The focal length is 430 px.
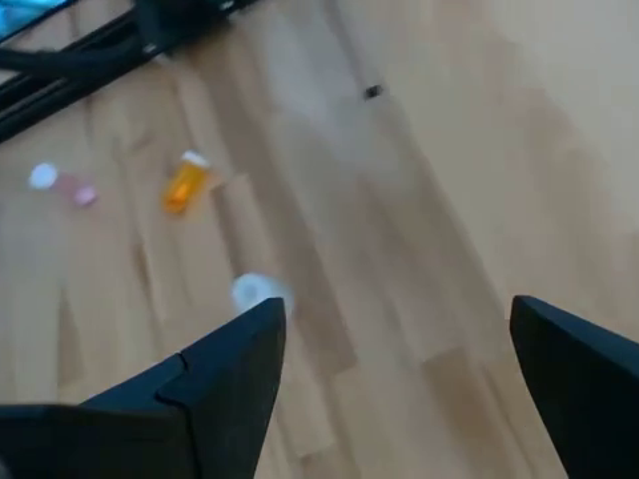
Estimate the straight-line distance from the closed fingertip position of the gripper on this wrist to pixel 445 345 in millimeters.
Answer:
260

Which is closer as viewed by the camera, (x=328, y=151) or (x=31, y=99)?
(x=328, y=151)

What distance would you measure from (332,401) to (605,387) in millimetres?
316

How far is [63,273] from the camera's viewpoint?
0.499 metres

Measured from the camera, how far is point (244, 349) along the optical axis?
7.9 cm

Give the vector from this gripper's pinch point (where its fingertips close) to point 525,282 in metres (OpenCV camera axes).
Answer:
(0.079, 0.003, 0.095)

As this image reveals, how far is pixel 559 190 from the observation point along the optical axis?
208mm

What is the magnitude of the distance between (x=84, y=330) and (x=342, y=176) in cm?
30.8

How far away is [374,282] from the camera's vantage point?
0.379 meters

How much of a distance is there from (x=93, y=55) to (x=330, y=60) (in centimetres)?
29.7

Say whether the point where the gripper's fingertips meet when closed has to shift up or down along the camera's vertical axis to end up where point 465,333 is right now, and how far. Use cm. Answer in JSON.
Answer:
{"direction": "down", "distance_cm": 5.8}

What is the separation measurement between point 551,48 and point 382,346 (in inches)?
9.83

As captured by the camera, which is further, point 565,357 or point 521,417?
point 521,417

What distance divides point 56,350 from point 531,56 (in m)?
0.505

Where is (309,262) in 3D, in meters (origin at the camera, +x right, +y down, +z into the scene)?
(-0.008, 0.022, 0.406)

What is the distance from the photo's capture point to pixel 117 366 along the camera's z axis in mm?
439

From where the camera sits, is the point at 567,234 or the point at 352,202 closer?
the point at 567,234

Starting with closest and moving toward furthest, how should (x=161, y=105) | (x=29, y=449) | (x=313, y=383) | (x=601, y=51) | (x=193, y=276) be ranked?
(x=29, y=449)
(x=601, y=51)
(x=313, y=383)
(x=193, y=276)
(x=161, y=105)

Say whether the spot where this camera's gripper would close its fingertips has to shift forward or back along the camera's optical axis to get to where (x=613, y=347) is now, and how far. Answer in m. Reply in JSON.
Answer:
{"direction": "back", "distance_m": 0.037}

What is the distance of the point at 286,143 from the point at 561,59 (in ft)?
0.926

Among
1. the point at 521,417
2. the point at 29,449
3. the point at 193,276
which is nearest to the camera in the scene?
the point at 29,449

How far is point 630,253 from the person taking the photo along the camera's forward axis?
18.9 cm

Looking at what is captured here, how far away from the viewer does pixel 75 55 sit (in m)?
0.543

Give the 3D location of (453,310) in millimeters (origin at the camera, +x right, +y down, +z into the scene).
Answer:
(112, 59, 350)

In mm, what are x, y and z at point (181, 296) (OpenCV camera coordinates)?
(-134, 56, 440)

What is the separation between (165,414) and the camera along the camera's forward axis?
2.22 inches

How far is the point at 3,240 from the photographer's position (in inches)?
21.51
